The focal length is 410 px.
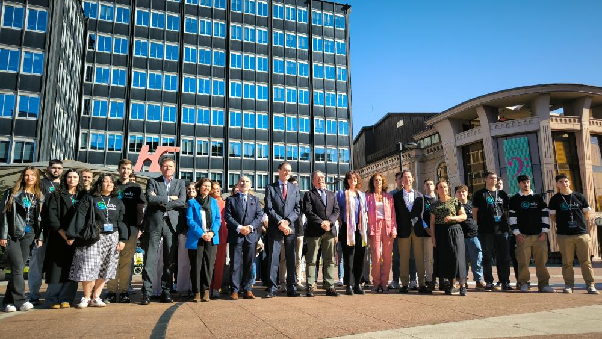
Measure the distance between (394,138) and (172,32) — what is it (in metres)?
27.2

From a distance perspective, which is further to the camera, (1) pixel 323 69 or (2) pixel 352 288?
(1) pixel 323 69

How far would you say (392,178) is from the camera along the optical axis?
40.8 meters

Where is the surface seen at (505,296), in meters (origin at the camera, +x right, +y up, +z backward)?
(3.22, -1.99, -6.41)

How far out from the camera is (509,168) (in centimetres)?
3164

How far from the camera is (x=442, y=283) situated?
700 centimetres

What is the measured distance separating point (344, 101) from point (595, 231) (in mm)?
28602

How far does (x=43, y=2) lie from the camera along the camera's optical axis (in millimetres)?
30594

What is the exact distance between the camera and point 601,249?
3045cm

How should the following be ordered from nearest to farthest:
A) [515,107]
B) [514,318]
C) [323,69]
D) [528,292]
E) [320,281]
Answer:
[514,318], [528,292], [320,281], [515,107], [323,69]

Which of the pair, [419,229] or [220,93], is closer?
[419,229]

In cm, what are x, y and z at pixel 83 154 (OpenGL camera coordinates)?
(-2076, 144, -3909)

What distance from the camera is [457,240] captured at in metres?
7.02

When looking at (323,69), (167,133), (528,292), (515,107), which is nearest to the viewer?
(528,292)

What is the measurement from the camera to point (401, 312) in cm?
494

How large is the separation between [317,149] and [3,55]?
98.9 feet

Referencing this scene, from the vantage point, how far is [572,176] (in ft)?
103

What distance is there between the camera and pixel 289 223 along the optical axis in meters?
6.98

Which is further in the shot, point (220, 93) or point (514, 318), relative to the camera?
point (220, 93)

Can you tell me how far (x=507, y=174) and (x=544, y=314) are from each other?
30099 millimetres

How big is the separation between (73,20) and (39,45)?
7.04 metres

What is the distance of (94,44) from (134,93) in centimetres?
603

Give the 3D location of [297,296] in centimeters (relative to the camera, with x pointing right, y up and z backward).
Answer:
(-6, -206, -664)
